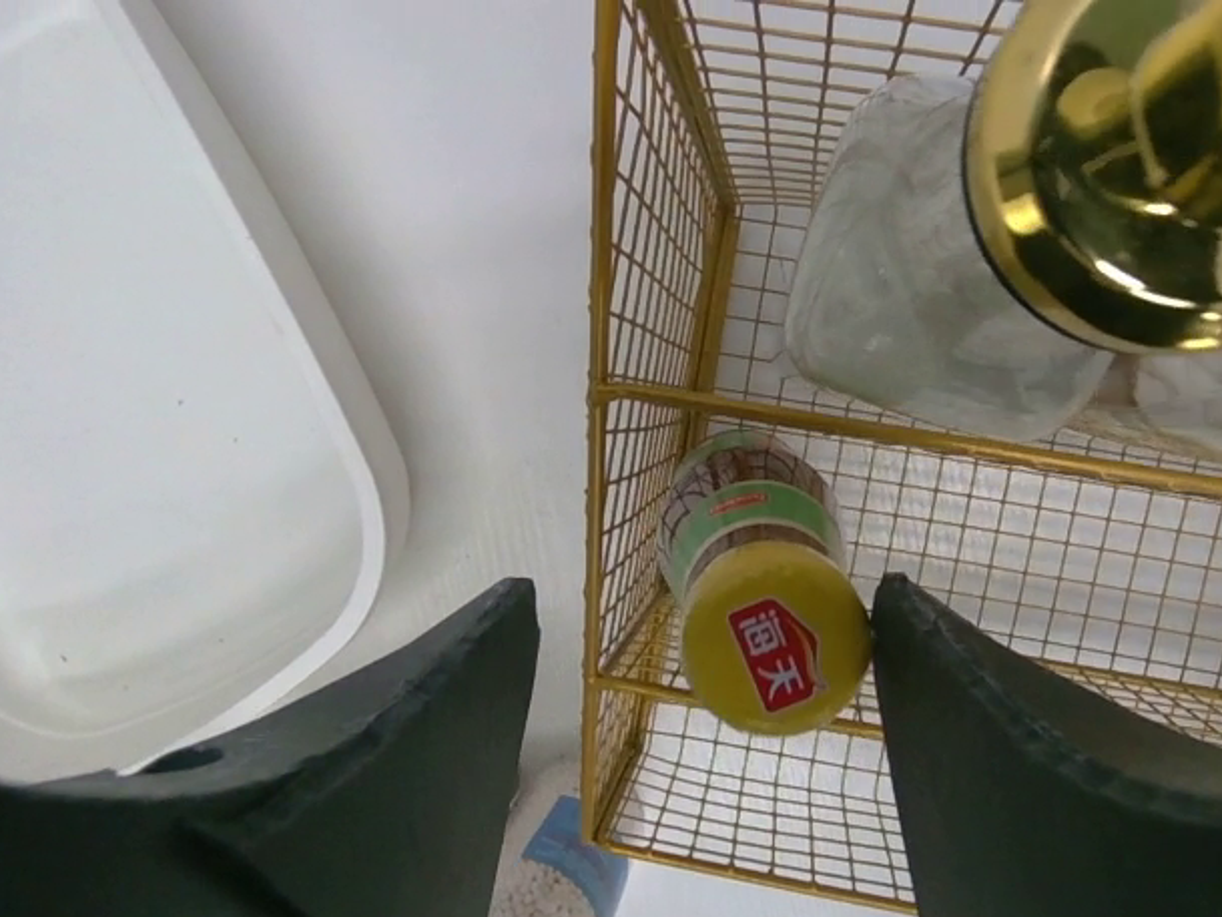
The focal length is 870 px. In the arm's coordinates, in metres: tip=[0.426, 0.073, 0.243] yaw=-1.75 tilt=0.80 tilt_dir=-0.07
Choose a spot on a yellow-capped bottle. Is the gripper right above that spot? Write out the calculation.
Yellow-capped bottle: at (783, 552)
Going straight down, the gripper lands at: (703, 592)
Error right in the image ≈ 0.014 m
Error up in the image ≈ 0.009 m
Image right, in the arm's axes = (cos(yaw), sin(yaw)) = (cos(-1.75), sin(-1.75)) = (-0.178, -0.984)
Image up, in the arm's axes = (-sin(yaw), cos(yaw)) = (0.984, -0.178)
Move = error right · image right + error up · image up = 0.014 · (-0.178, -0.984) + 0.009 · (0.984, -0.178) = (0.006, -0.015) m
New position = tip + move = (0.426, 0.073) + (0.006, -0.015) = (0.432, 0.058) m
Length of the move = √(0.006² + (-0.015)²) = 0.016 m
Lined up (within 0.02 m)? 0.016 < 0.02, so yes
